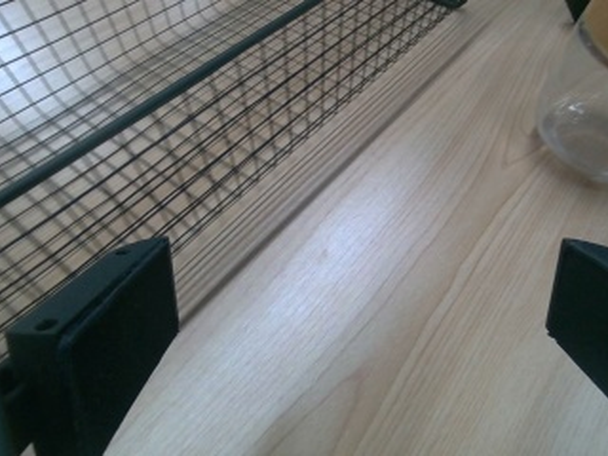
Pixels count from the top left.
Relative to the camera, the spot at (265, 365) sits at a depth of 0.169 m.
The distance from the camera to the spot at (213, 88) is 0.261 m.
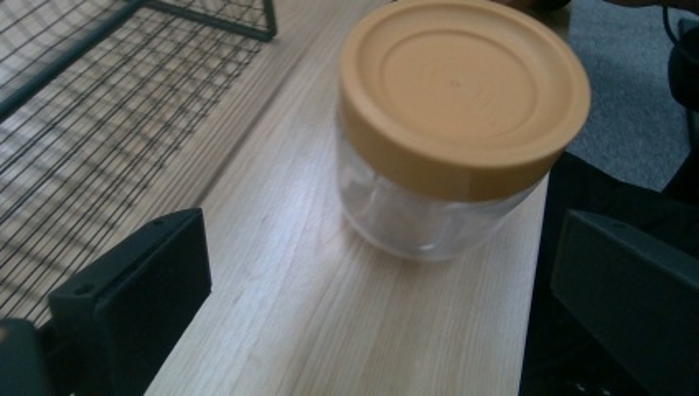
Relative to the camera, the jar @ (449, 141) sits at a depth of 0.100 m.
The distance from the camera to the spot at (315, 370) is 0.149 m.
